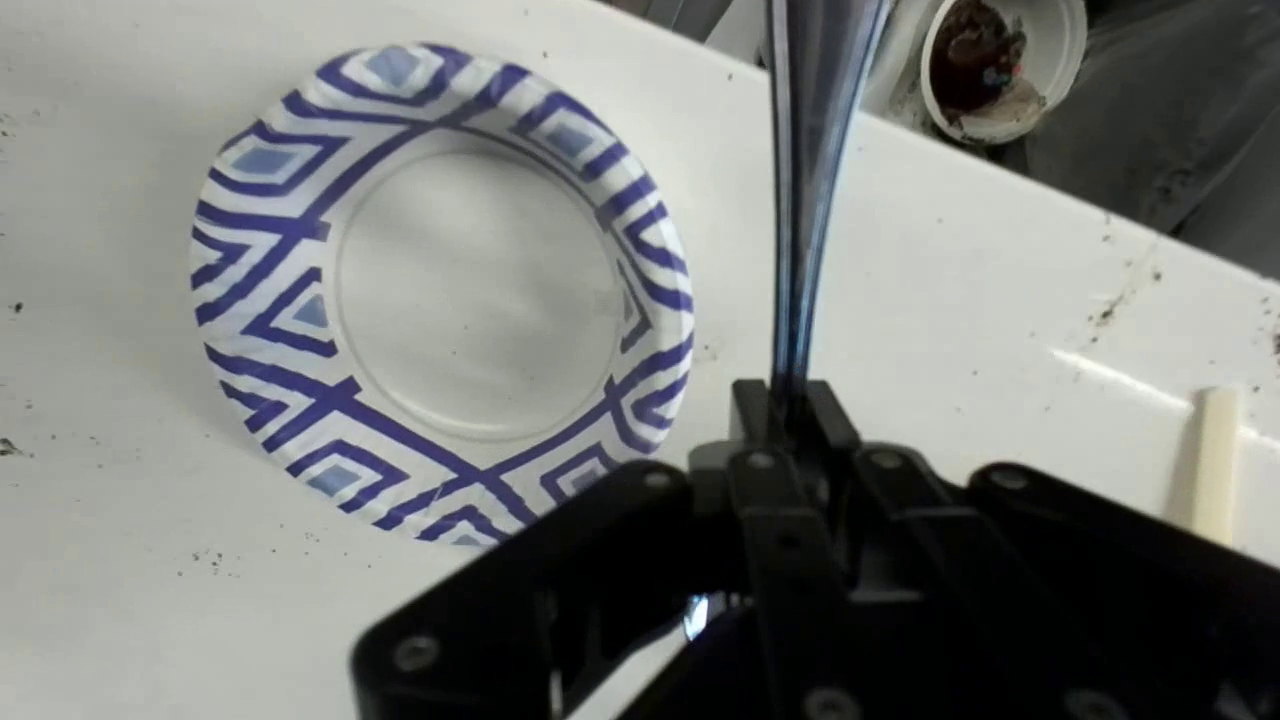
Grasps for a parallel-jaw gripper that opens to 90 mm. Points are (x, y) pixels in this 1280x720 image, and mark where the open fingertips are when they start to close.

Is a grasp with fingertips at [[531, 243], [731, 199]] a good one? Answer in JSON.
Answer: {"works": true}

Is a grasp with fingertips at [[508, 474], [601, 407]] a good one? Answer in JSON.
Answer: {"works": false, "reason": "too_narrow"}

